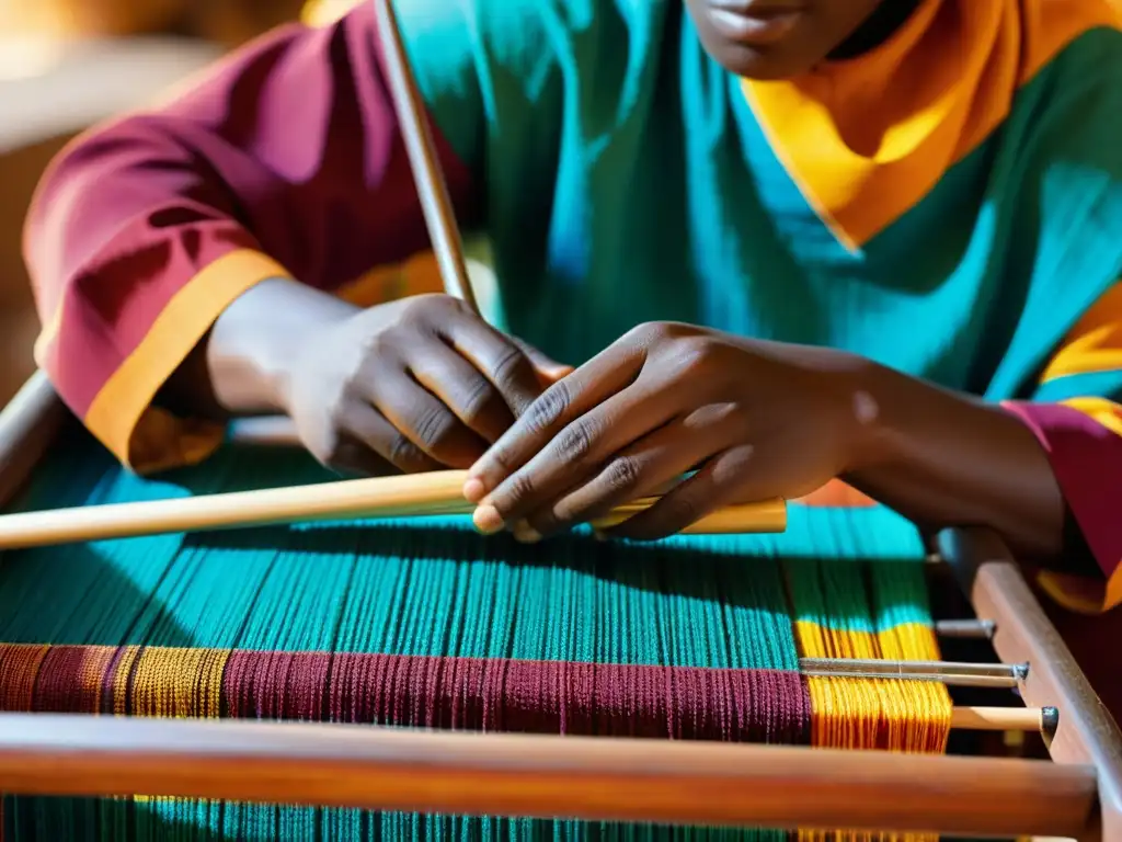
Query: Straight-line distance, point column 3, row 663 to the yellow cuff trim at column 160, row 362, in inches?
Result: Around 6.8 inches, point to point.
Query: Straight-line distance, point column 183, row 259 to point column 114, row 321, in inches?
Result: Around 1.8 inches, point to point.
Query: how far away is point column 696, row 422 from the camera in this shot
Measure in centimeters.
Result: About 69.4 centimeters.
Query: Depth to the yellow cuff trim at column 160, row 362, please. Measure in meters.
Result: That's 0.796 meters.
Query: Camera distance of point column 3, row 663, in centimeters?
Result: Close to 67.4 centimeters.
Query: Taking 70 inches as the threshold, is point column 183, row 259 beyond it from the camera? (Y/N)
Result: N
